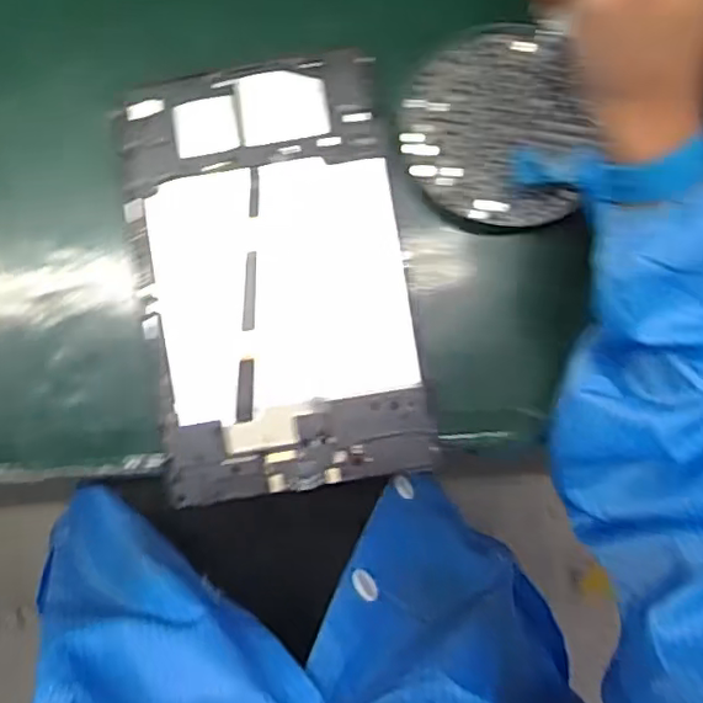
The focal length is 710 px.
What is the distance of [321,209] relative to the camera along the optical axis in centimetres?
40.4

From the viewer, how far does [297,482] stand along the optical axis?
396mm

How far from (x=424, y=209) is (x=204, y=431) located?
6.96 inches

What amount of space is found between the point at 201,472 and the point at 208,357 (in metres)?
0.063

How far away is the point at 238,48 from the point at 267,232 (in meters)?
0.148

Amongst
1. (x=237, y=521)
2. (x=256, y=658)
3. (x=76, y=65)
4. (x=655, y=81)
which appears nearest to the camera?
(x=655, y=81)

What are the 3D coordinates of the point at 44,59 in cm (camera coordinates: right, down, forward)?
(-19.5, -18.6, 41.7)

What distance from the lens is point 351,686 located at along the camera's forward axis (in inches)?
15.02

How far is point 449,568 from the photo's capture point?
54.1 cm

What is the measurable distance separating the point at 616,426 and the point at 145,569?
0.290 meters

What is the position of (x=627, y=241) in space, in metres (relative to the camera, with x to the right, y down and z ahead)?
(0.120, -0.050, 0.324)

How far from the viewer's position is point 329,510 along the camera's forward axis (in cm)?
53.8

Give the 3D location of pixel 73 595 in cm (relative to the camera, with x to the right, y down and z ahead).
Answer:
(-18.4, 15.9, 46.6)

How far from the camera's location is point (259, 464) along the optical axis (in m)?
0.396

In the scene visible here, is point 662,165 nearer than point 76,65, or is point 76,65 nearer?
point 662,165

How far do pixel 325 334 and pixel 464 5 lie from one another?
0.732 ft

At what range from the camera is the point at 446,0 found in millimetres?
434

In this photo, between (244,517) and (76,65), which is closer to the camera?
(76,65)

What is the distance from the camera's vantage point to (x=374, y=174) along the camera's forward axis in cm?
40.2

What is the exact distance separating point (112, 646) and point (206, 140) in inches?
10.84

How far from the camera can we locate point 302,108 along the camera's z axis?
0.396 m

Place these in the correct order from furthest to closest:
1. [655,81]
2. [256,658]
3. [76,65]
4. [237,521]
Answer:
[237,521]
[76,65]
[256,658]
[655,81]

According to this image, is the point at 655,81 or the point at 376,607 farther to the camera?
the point at 376,607
